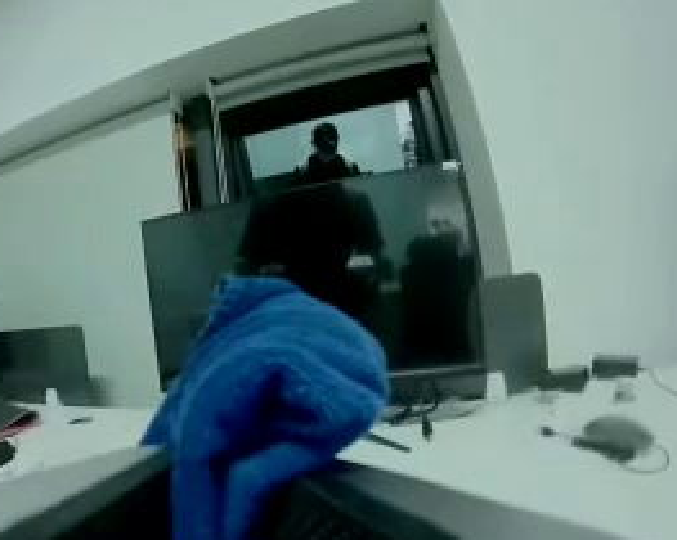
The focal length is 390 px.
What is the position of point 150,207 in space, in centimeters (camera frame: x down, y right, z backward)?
(-20.7, -59.7, -114.0)

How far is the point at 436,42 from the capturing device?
1.07 meters

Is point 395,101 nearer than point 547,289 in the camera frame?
No

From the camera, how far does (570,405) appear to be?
68.0cm

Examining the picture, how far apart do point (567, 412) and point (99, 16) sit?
5.566 ft

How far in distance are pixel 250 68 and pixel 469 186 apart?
758mm

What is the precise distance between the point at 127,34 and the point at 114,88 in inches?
7.49

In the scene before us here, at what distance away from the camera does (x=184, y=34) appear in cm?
98.7

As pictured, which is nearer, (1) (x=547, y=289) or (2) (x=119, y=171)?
(1) (x=547, y=289)

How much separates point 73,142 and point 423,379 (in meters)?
1.39

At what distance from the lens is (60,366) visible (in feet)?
3.07

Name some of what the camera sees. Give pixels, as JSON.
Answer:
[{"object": "blue cloth", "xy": [261, 376]}]

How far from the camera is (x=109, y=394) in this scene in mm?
1138

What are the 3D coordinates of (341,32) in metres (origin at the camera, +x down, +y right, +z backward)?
(-0.696, 0.036, -1.055)

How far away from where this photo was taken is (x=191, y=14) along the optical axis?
3.249 ft

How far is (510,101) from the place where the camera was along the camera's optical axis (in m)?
0.91

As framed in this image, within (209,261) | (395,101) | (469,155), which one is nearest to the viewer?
(209,261)

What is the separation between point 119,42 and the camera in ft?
3.32
